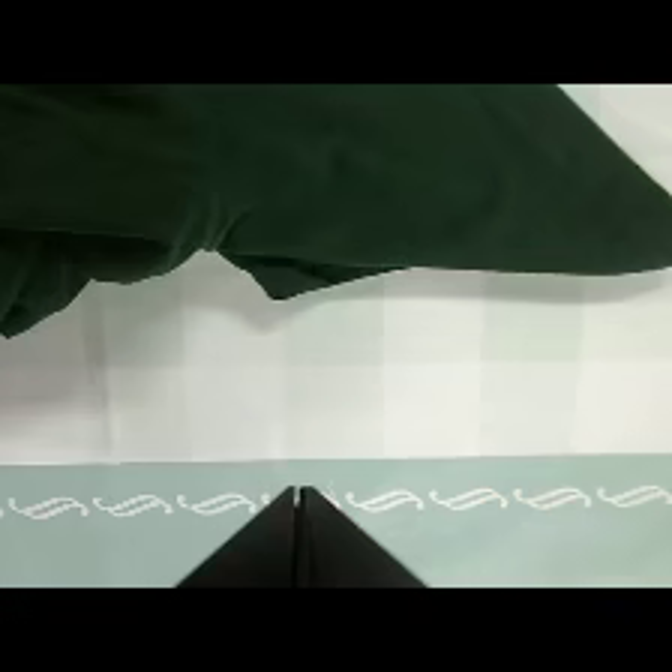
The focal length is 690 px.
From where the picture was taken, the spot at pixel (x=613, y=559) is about 31.6cm away.
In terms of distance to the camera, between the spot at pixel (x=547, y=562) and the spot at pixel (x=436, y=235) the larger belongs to the spot at pixel (x=547, y=562).
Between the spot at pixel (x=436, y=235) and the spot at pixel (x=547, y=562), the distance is 16.0cm.
